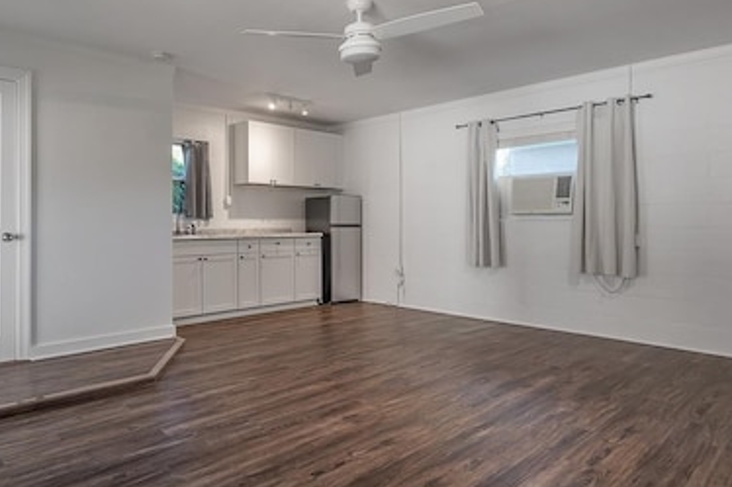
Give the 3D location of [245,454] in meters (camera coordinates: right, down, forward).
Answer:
(-0.57, 0.99, 2.35)

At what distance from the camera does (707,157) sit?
4537 mm

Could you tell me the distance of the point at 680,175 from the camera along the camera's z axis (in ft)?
15.3

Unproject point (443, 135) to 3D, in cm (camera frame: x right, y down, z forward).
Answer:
(88, -129, 615)

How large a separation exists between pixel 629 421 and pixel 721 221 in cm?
241

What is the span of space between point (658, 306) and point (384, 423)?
3.20 meters

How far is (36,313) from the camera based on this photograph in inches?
143

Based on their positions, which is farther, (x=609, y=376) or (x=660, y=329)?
(x=660, y=329)

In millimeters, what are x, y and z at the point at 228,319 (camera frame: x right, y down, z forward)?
(-1580, 855, 5600)

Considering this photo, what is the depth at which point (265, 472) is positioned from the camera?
2193 mm

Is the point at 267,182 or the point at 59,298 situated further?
the point at 267,182

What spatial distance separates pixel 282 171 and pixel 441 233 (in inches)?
83.6

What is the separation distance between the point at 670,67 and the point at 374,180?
342cm

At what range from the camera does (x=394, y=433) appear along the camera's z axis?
2.65 metres

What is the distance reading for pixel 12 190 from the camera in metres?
3.50

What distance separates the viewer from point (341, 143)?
7.18 m

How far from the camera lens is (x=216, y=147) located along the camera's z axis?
6.08 m

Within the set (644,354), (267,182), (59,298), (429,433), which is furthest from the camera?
(267,182)

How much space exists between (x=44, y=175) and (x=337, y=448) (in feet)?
9.94

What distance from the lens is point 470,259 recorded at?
583 centimetres

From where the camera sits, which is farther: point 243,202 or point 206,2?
point 243,202

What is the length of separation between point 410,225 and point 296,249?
1.48 m

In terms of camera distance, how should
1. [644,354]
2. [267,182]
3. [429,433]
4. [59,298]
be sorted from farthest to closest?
[267,182] → [644,354] → [59,298] → [429,433]
